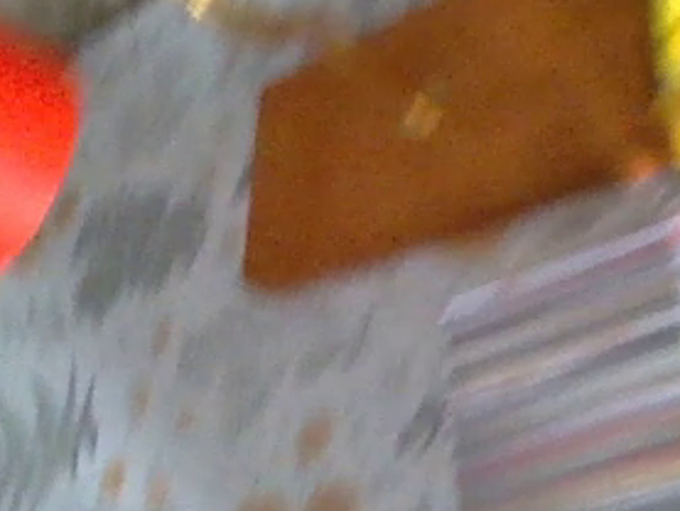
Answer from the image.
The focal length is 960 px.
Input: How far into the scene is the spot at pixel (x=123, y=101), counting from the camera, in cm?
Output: approx. 64.6 centimetres
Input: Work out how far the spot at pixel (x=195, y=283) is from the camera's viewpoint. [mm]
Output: approx. 519 millimetres
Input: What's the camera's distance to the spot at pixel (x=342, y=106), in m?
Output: approx. 0.466 metres
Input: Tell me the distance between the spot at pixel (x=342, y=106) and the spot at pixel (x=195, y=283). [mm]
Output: approx. 128 millimetres
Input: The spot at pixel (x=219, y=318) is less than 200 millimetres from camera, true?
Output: no
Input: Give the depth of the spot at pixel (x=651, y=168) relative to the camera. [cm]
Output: approx. 35.3 centimetres
